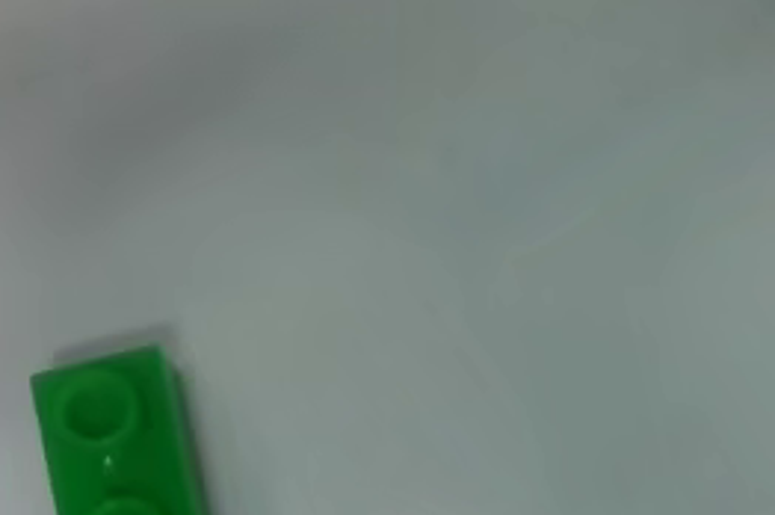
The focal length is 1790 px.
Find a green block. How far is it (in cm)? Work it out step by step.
Pixel: (116, 436)
Opposite edges: (56, 510), (197, 479)
Span in the image = √((197 - 56)² + (510 - 479)²) = 144 px
Actual span ≈ 1.6 cm
Depth = focal length · actual span / span in the image = 1790 · 1.6 / 144 = 19.9 cm
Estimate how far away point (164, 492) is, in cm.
20.4
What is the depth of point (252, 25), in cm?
23.1
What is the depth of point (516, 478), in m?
0.211
